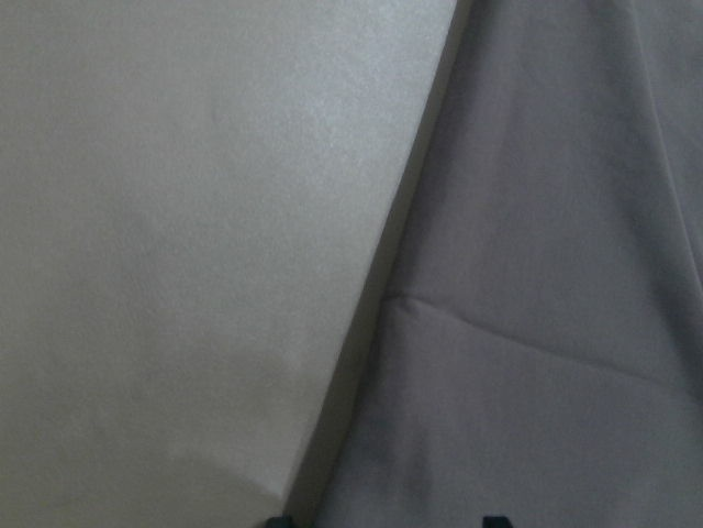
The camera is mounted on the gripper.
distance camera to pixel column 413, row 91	19.3 centimeters
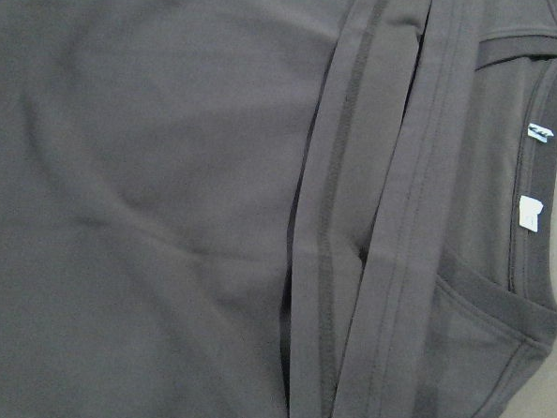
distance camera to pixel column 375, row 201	24.4 centimeters
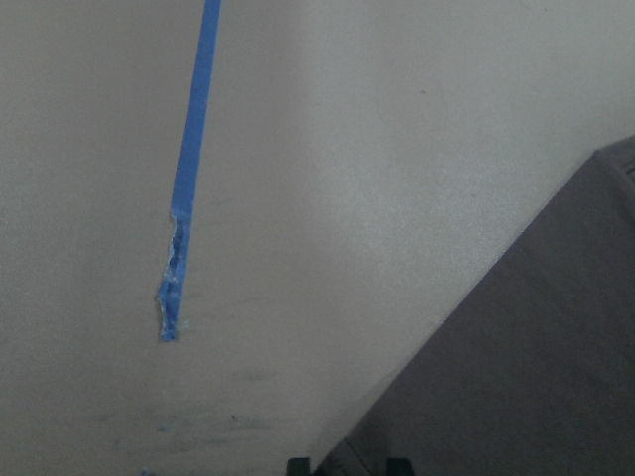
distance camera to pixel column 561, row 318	19.3 centimeters
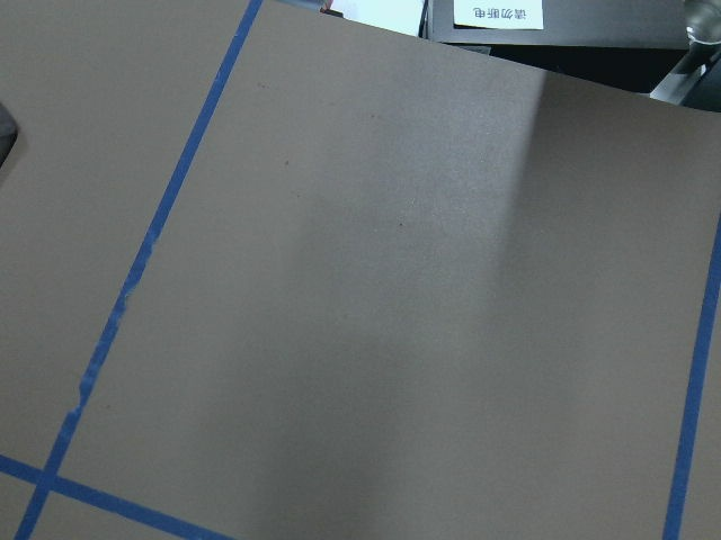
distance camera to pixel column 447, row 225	38.9 centimeters
